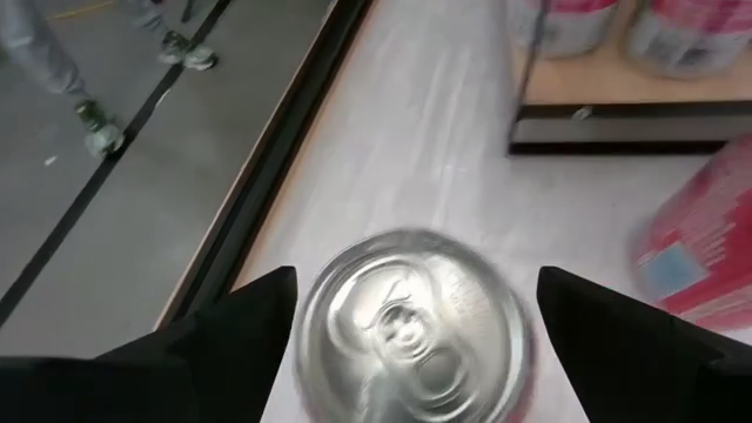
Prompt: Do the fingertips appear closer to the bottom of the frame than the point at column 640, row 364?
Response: no

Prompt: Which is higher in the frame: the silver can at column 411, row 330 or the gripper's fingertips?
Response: the gripper's fingertips

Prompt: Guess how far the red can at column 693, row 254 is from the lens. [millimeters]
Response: 154 millimetres

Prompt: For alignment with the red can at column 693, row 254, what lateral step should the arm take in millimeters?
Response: 119 millimetres to the right

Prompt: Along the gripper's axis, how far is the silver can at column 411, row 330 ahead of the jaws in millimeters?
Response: 73 millimetres

